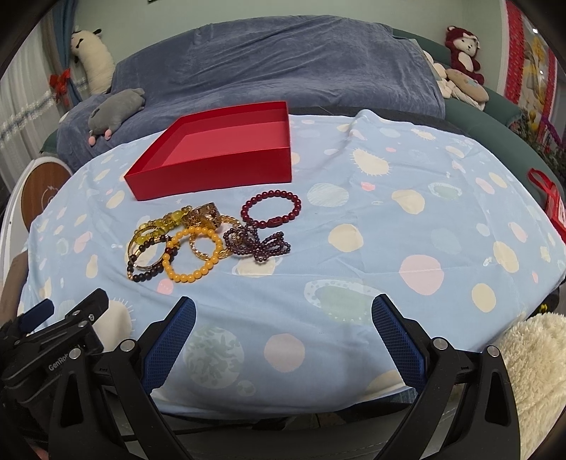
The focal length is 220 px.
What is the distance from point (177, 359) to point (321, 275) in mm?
138

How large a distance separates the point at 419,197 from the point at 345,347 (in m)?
0.21

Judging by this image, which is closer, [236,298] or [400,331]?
[400,331]

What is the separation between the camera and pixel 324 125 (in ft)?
1.32

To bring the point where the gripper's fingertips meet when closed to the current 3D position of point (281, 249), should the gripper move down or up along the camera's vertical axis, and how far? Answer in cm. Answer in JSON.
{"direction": "up", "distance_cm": 2.6}

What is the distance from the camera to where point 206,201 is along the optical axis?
0.854ft

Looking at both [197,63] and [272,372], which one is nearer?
[272,372]

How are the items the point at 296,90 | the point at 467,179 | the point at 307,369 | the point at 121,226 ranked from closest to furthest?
the point at 307,369 → the point at 121,226 → the point at 467,179 → the point at 296,90

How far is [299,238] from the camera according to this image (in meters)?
0.21

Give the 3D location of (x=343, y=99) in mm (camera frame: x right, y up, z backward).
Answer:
(268, 630, -828)

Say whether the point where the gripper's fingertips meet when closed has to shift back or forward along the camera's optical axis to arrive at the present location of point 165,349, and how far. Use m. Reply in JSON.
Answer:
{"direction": "back", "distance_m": 0.055}

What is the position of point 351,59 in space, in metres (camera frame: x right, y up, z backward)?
(0.402, 1.064, -0.938)

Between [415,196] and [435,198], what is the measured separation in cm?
3.3

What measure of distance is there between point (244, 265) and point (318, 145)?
0.809 feet

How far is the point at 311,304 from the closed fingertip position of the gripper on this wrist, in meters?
0.04

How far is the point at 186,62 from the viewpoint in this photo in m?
0.96

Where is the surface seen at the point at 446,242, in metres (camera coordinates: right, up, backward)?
(0.177, -0.004, -0.192)

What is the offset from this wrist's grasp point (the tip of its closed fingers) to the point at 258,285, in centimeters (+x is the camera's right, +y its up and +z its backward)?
(-2.3, -0.3, -5.2)

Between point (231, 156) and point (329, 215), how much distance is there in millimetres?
130

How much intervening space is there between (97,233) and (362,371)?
1.217 ft

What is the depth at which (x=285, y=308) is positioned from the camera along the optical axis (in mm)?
166

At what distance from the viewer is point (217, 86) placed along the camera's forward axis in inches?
39.53

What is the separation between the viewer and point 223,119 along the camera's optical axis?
0.41 meters

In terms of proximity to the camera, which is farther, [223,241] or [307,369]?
[223,241]

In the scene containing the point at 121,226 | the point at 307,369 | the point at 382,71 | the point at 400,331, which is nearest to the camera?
the point at 400,331

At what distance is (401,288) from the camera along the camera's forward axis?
0.17 meters

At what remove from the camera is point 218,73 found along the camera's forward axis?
975mm
